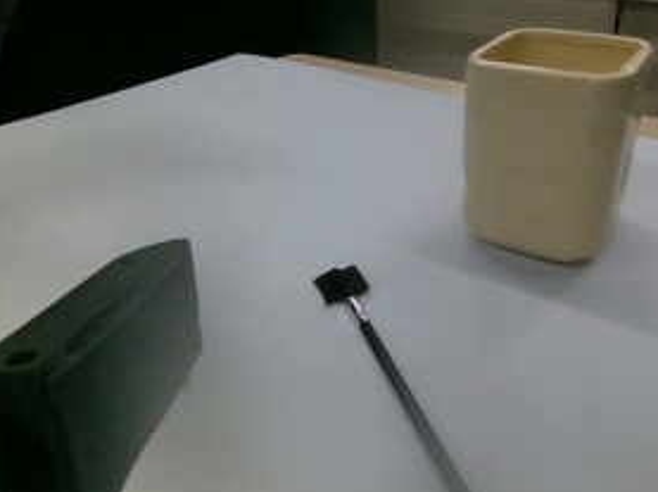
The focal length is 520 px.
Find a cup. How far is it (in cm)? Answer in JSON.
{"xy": [554, 79], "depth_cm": 23.6}
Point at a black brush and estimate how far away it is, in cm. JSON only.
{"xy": [343, 284], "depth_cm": 28.1}
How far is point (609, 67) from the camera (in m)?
0.293
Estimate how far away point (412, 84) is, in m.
0.638
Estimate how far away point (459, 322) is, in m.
0.257
